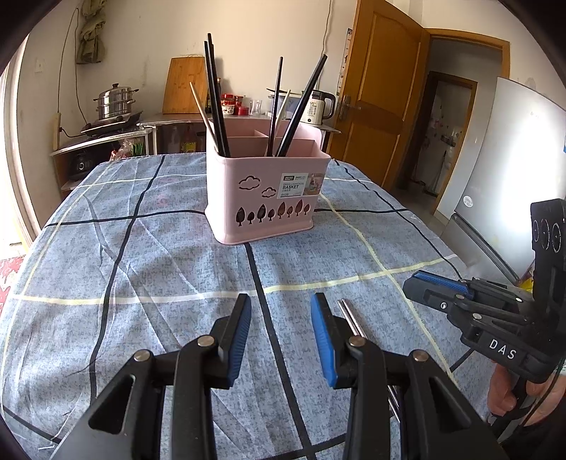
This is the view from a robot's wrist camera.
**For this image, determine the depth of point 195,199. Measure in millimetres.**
324

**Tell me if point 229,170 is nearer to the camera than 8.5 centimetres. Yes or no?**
no

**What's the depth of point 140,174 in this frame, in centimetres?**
38.4

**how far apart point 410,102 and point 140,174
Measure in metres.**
1.883

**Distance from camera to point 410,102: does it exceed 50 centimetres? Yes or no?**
yes

